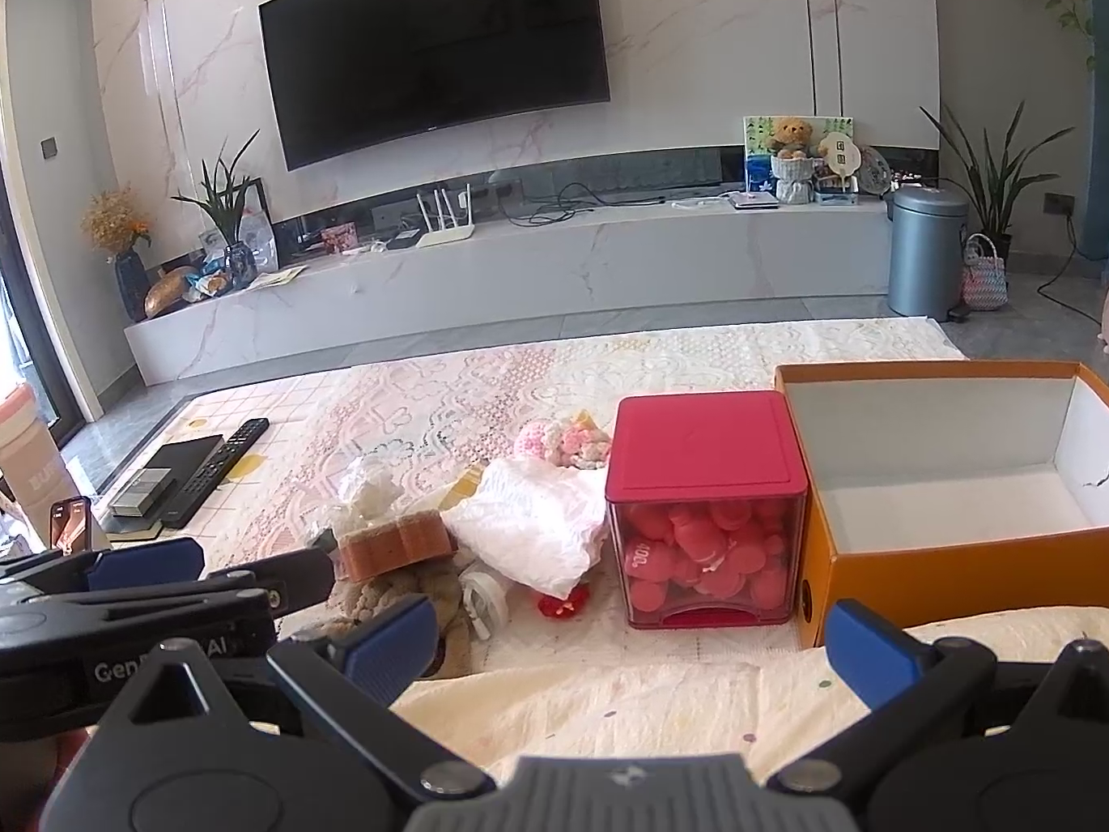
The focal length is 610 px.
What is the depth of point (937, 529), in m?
0.455
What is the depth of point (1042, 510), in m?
0.451
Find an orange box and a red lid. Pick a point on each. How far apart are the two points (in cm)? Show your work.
Orange box: pixel (964, 487), depth ≈ 48.9 cm
Red lid: pixel (730, 443), depth ≈ 38.2 cm
Offset across the image ≈ 23.9 cm
Depth offset = 48.9 - 38.2 = 10.7 cm
Straight-line distance = √(offset across the image² + depth offset²) = √(23.9² + 10.7²) = 26.2 cm
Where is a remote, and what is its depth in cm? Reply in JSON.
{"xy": [199, 487], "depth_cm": 60.7}
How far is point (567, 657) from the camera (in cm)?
40.2
